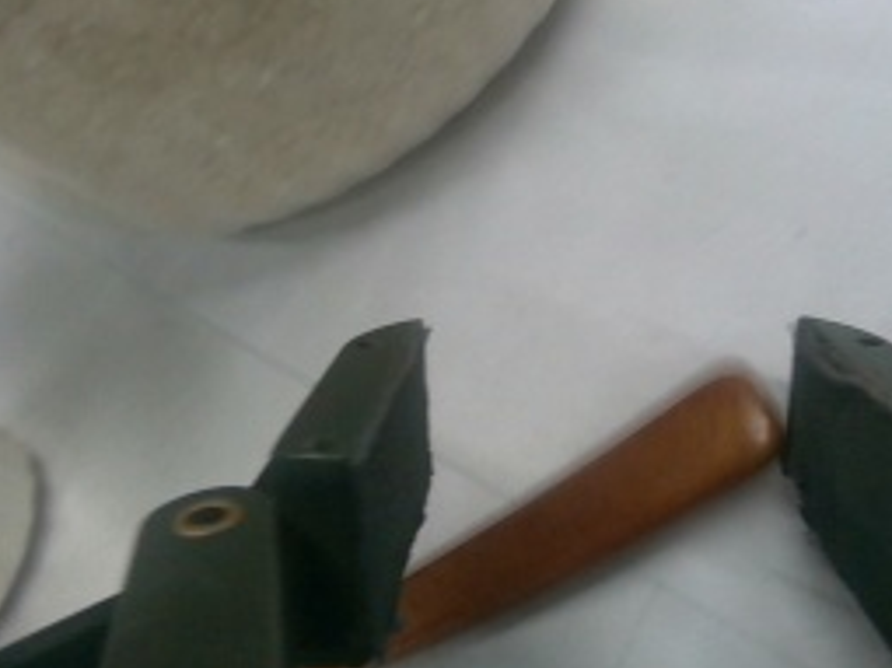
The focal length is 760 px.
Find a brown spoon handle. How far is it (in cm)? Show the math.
Pixel: (708, 442)
Edge pixels: (553, 486), (597, 562)
Size in the image = √((597 − 553)² + (562 − 486)²) = 88 px
Real size ≈ 1.3 cm
Depth = focal length × real size ÷ size in the image = 760 × 1.3 ÷ 88 = 11.2 cm
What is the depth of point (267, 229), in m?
0.181
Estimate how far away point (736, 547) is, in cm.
10.8
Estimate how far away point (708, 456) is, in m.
0.109
